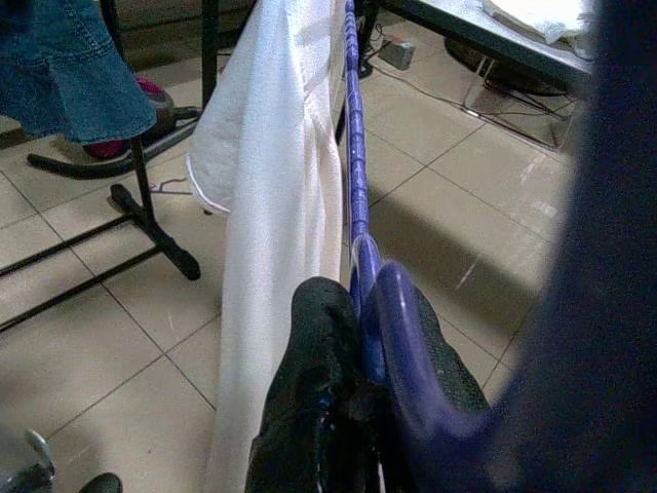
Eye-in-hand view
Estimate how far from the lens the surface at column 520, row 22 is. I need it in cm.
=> 49.6
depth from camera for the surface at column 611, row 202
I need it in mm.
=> 49
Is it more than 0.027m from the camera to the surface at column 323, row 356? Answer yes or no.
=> Yes
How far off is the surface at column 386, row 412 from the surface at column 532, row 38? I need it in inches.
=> 22.5
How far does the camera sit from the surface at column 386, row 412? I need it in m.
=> 0.063
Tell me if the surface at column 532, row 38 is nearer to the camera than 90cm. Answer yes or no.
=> Yes
